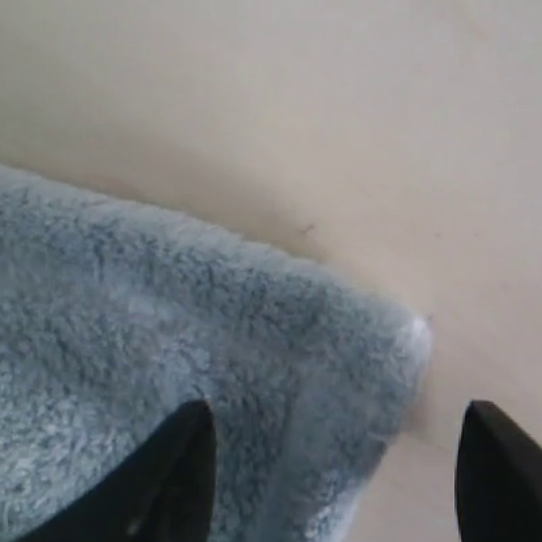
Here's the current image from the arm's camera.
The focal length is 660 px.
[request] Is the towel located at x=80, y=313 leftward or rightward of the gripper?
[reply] left
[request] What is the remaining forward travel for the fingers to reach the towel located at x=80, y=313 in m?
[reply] 0.015 metres
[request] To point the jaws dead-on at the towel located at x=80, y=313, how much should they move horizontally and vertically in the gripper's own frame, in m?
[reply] left by 0.049 metres, up by 0.021 metres
